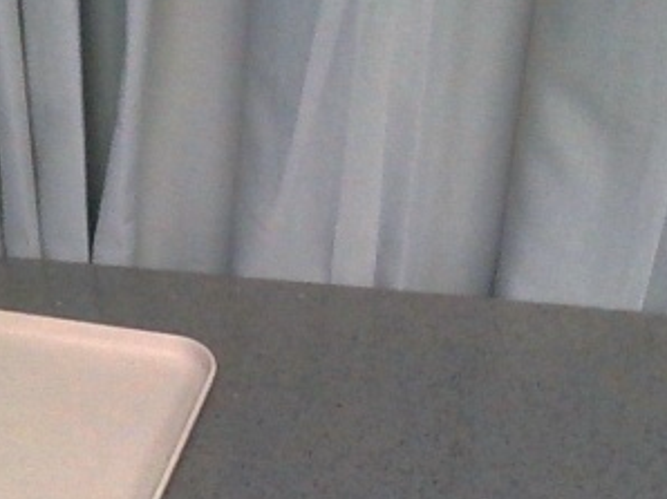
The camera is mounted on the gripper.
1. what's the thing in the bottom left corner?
It's a pale pinkish tray with a raised rim and a rounded corner.
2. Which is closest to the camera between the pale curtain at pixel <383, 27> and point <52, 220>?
the pale curtain at pixel <383, 27>
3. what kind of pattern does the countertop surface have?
fine dark speckles on grey
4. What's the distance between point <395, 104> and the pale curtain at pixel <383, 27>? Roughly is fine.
Roughly 52 mm.
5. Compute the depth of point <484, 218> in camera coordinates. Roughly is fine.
About 656 mm.
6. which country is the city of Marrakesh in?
Morocco
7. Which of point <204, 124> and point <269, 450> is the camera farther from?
Point <204, 124> is more distant.
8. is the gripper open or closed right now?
Can't tell, no part of the gripper is visible in this shot.
